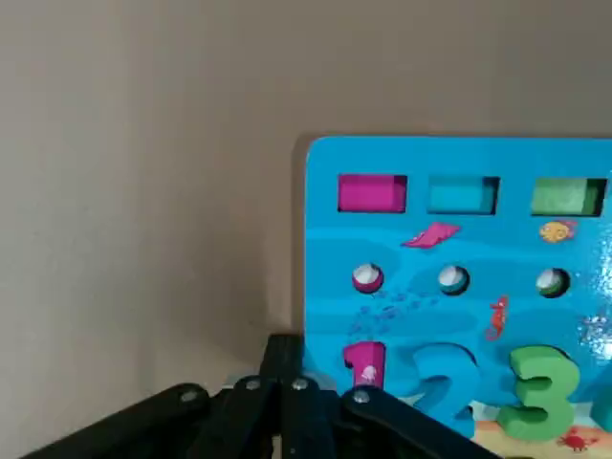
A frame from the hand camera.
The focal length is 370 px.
Estimate how far from the lens the board located at (460, 287) is.
(A) 0.258 m
(B) 0.142 m
(C) 0.469 m
Answer:
B
The surface at (467, 317) to the board located at (460, 287), how far?
Answer:
0.012 m
Estimate how far from the lens the surface at (79, 124) is.
(A) 0.294 m
(B) 0.139 m
(C) 0.031 m
(D) 0.066 m
Answer:
B
How far back from the lens is the surface at (273, 277)?
(A) 0.069 m
(B) 0.032 m
(C) 0.149 m
Answer:
C
What is the direct line distance between the surface at (590, 251) and the surface at (161, 86)?
(A) 0.357 m
(B) 0.080 m
(C) 0.169 m
(D) 0.038 m
Answer:
C
Need depth of the surface at (161, 86) from the camera.
(A) 0.135 m
(B) 0.090 m
(C) 0.201 m
(D) 0.060 m
Answer:
A
